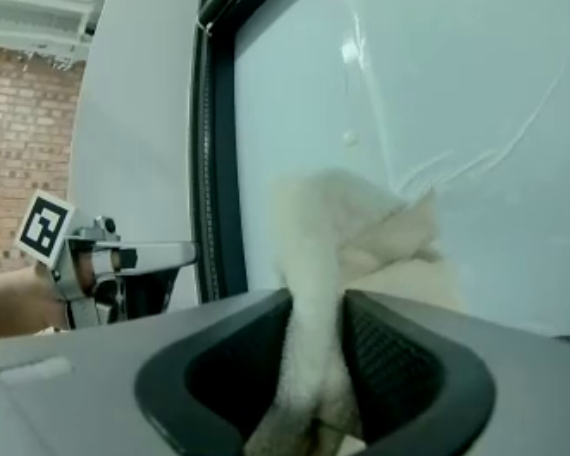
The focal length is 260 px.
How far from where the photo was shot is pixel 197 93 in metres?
0.621

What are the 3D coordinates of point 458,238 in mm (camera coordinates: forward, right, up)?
(264, 197, -21)

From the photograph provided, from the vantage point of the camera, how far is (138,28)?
1.829ft

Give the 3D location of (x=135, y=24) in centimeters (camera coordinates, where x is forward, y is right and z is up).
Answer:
(55.1, -45.4, 53.7)

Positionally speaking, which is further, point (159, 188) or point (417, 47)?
point (159, 188)

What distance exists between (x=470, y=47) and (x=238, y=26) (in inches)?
25.70

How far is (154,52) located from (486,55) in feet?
2.562

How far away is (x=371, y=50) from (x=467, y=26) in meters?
0.148

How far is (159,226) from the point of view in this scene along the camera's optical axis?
24.27 inches

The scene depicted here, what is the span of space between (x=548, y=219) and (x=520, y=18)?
22.7cm

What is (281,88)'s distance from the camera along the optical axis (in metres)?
0.485

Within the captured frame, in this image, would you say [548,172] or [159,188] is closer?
[548,172]

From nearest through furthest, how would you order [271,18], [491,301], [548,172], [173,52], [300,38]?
[548,172] → [491,301] → [300,38] → [271,18] → [173,52]

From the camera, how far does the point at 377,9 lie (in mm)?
288

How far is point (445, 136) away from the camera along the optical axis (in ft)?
0.841

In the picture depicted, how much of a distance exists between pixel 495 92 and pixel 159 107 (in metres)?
0.720

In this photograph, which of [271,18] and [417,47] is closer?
[417,47]

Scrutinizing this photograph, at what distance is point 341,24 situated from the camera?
346mm

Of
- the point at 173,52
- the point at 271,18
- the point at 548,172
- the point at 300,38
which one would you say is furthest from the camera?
the point at 173,52

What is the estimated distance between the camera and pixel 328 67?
383mm

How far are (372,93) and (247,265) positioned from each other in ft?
1.563

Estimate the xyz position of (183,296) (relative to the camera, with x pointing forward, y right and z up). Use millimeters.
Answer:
(660, -253, -177)

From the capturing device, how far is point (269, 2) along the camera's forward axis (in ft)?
1.643
